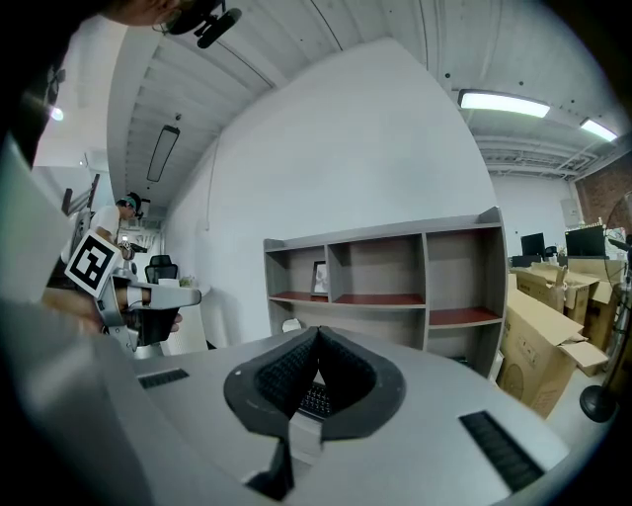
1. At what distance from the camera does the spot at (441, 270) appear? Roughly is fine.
~44 cm
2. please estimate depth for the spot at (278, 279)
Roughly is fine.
~72 cm
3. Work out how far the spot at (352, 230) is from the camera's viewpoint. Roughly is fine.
~60 cm
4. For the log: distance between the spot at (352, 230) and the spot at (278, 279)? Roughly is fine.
~42 cm
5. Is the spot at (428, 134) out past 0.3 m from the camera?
Yes
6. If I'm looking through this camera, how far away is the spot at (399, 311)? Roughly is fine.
~51 cm
